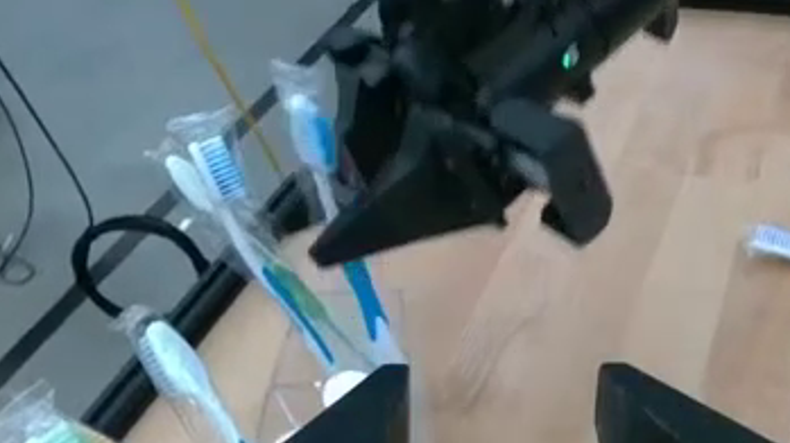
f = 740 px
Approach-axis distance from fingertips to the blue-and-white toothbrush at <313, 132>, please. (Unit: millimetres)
222
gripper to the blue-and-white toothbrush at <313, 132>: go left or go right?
left
